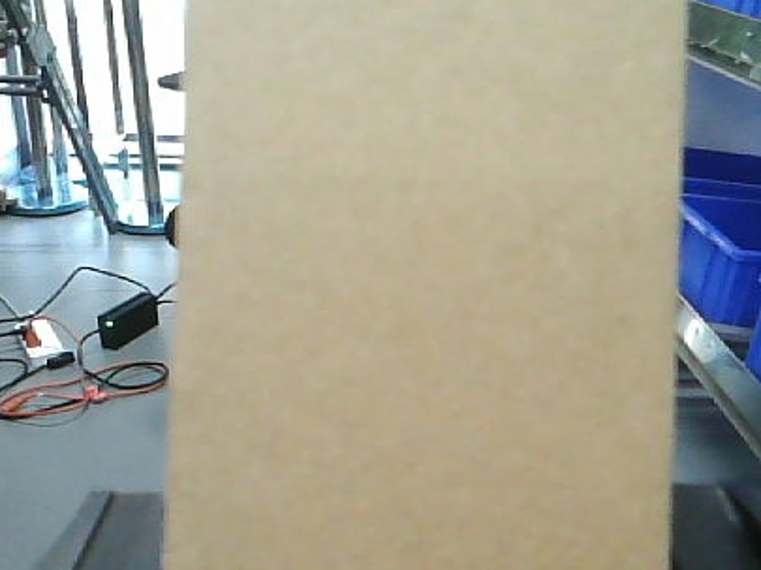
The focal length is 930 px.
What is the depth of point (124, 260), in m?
2.808
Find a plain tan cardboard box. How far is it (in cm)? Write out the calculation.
Position in the image: (423, 328)
Endpoints: (177, 317), (673, 333)
Apparent span = sqrt((673 - 177)^2 + (333 - 317)^2) = 496 px
Actual span: about 4.5 cm
Depth = focal length * actual span / apparent span = 930 * 4.5 / 496 = 8.4 cm
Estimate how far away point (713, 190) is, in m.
1.996
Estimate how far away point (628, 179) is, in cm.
8.5
